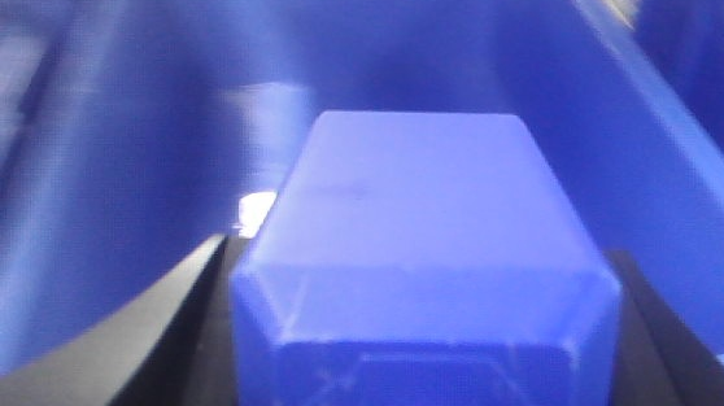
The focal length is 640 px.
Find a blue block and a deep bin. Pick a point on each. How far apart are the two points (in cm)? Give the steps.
Blue block: pixel (424, 288), depth ≈ 7.3 cm
Deep bin: pixel (273, 14), depth ≈ 58.9 cm
Difference across the image ≈ 18.3 cm
Depth difference = 58.9 − 7.3 = 51.6 cm
Straight-line distance = √(difference across the image² + depth difference²) = √(18.3² + 51.6²) = 54.7 cm
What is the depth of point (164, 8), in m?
0.54
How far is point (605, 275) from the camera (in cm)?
7.5
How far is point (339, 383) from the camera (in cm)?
6.8
